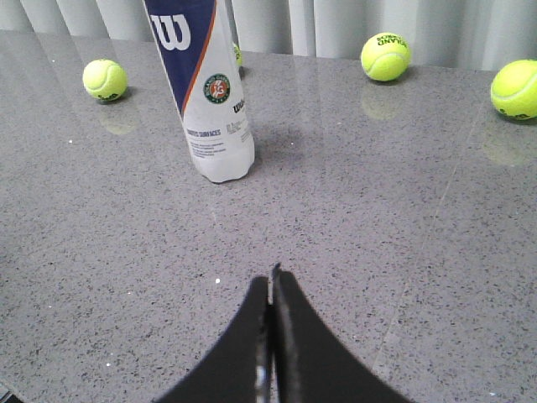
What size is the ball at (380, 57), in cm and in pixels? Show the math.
Actual span ≈ 6.8 cm
Edge pixels: (361, 57), (410, 57)
Span in pixels = 410 - 361 = 49 px
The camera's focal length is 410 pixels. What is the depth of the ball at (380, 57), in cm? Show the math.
Distance from the camera = focal length * actual span / span in pixels = 410 * 6.8 / 49 = 56.9 cm
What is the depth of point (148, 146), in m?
0.567
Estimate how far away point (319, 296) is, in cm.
33.6
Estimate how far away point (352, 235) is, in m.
0.384
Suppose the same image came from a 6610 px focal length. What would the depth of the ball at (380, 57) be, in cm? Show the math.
Distance from the camera = focal length * actual span / span in pixels = 6610 * 6.8 / 49 = 917.3 cm
